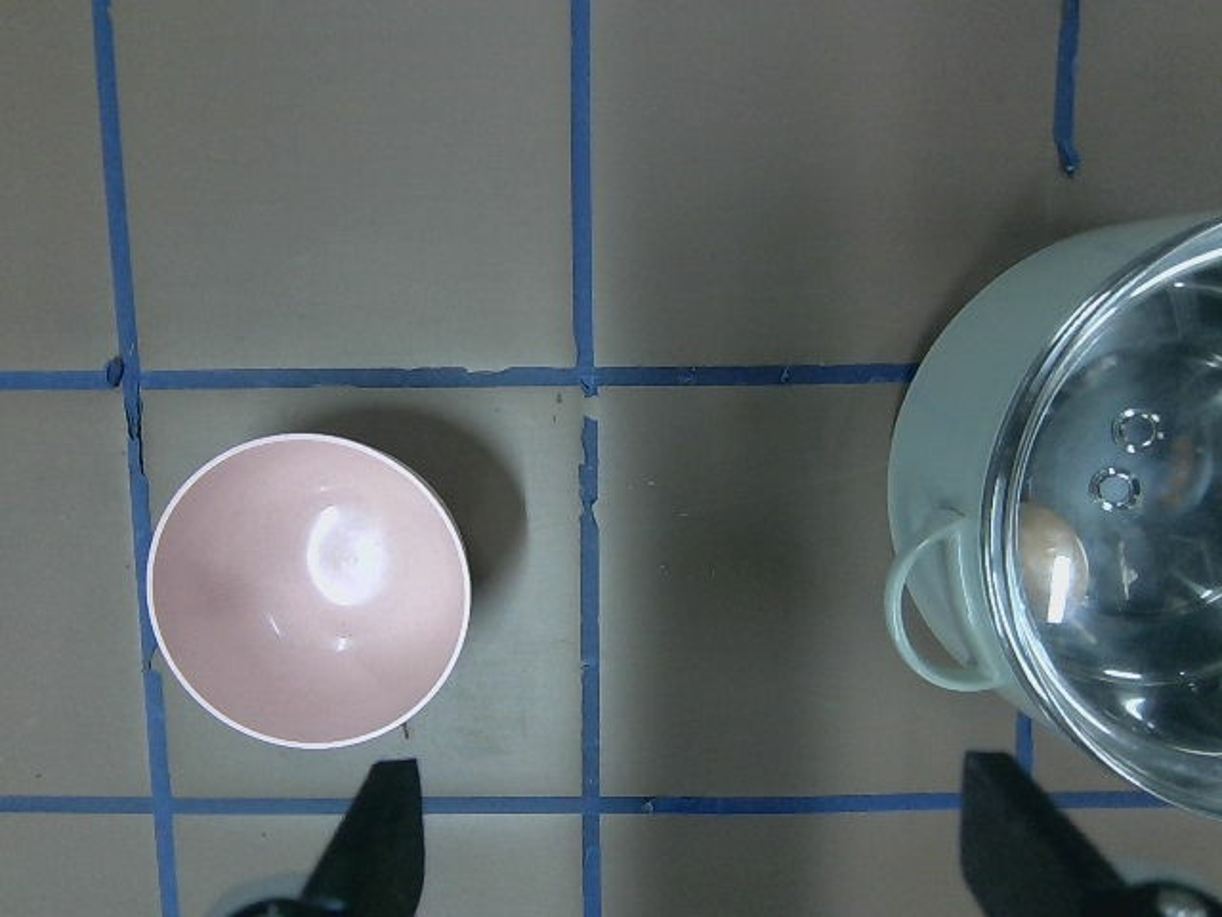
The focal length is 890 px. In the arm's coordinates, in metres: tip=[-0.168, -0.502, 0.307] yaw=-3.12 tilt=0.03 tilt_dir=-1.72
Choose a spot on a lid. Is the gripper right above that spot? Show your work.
Lid: at (1104, 501)
Spot straight below the gripper: (641, 520)
Offset right in the image ≈ 0.226 m
Offset up in the image ≈ 0.011 m
Image right, in the arm's axes = (cos(yaw), sin(yaw)) = (cos(-3.12), sin(-3.12)) = (-1.000, -0.022)
Image up, in the arm's axes = (-sin(yaw), cos(yaw)) = (0.022, -1.000)
Move = offset right × image right + offset up × image up = 0.226 × (-1.000, -0.022) + 0.011 × (0.022, -1.000) = (-0.226, -0.016) m
Goal = tip + move = (-0.168, -0.502) + (-0.226, -0.016) = (-0.394, -0.518) m
Length of the move = √((-0.226)² + (-0.016)²) = 0.227 m
Lined up (within 0.02 m)? 0.227 ≥ 0.02, so no
